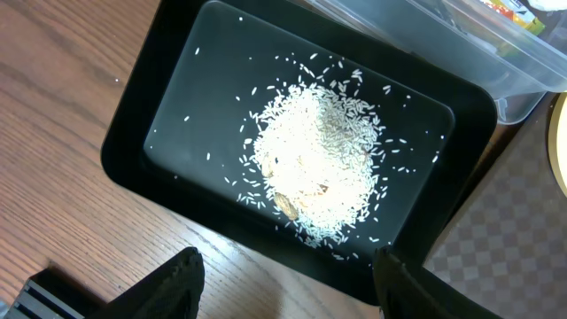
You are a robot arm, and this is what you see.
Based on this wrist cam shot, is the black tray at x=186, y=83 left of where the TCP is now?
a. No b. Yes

b. Yes

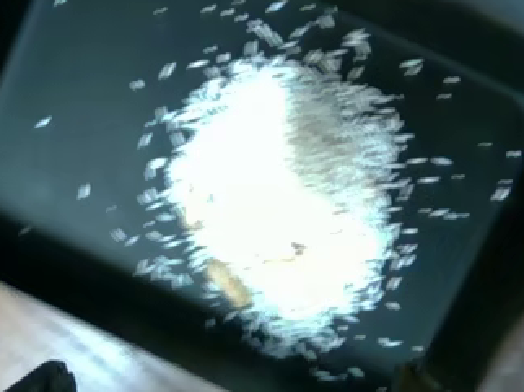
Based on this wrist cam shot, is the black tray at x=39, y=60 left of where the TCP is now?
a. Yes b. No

a. Yes

